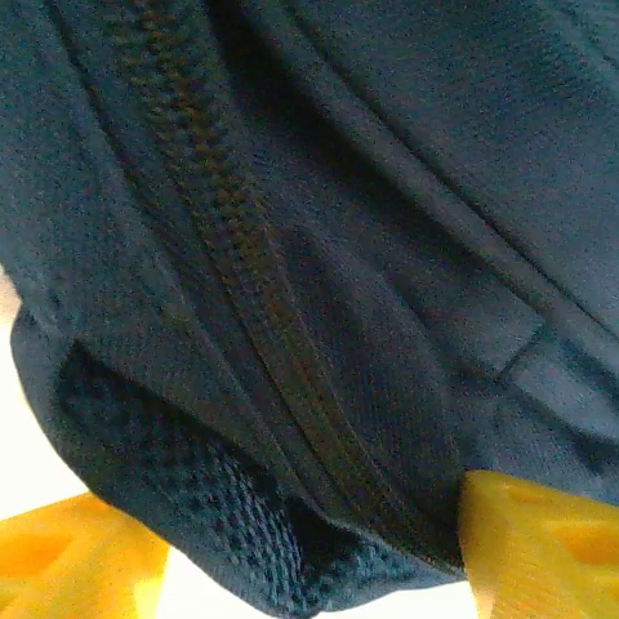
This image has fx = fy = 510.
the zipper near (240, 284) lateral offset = Left: 1.1 cm.
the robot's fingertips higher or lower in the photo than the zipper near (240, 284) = Lower.
